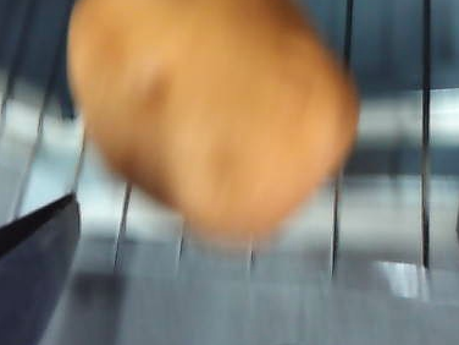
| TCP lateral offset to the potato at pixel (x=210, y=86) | 1.3 centimeters left. |
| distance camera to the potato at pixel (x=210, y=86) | 10.2 centimeters. |
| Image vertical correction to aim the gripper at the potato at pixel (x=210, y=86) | Up. |
